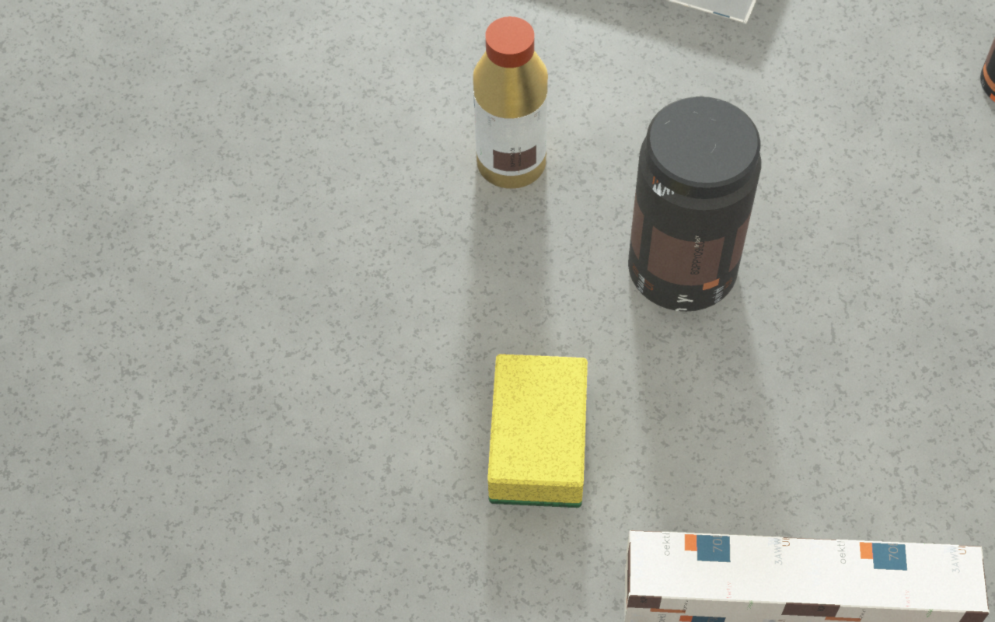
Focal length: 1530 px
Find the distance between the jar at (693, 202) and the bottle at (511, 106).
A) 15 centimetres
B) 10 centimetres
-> A
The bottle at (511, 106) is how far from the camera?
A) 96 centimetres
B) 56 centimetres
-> A
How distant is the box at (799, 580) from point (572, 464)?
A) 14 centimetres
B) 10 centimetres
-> A
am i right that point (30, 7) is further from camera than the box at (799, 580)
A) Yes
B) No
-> A
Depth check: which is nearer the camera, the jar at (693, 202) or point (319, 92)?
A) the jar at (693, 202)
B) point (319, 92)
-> A
